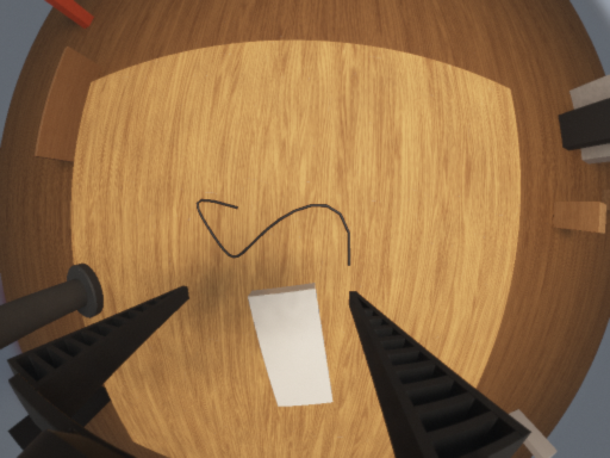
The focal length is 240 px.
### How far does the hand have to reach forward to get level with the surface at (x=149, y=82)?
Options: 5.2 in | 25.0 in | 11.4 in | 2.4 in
5.2 in

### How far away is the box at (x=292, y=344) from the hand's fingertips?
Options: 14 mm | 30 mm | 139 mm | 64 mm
139 mm

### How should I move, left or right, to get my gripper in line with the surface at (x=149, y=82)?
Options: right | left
left

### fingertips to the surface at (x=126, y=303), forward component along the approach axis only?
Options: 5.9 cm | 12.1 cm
12.1 cm

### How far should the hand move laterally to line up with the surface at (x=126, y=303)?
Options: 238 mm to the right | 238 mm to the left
238 mm to the left

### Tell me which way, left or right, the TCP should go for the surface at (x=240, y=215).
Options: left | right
left

